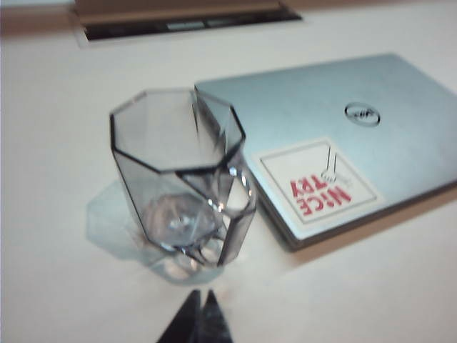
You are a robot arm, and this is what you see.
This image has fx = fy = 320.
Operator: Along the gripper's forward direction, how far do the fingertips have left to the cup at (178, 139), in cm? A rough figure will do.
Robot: 15 cm.
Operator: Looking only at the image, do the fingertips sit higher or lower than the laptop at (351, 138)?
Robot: Lower.
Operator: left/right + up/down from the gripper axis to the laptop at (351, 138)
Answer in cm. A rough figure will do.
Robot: 13 cm to the right, 5 cm down.
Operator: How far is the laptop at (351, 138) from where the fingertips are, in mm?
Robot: 282 mm.
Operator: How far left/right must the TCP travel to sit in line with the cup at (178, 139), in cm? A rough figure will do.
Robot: 3 cm to the left.
